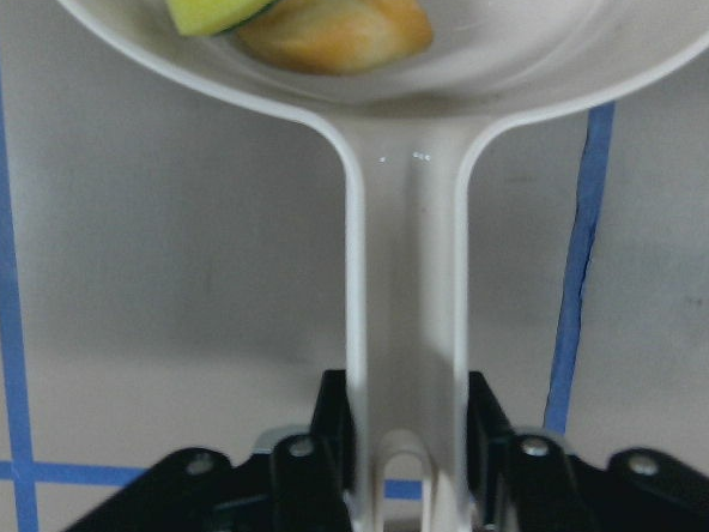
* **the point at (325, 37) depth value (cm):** 17.3
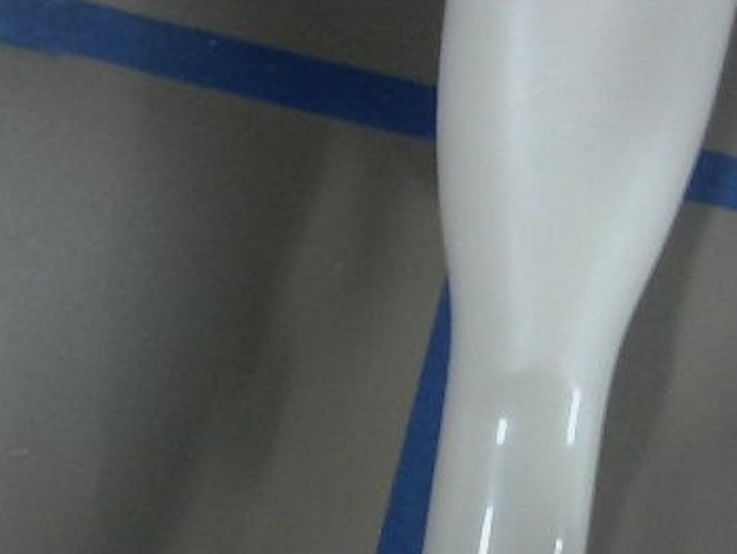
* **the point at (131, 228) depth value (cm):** 19.2
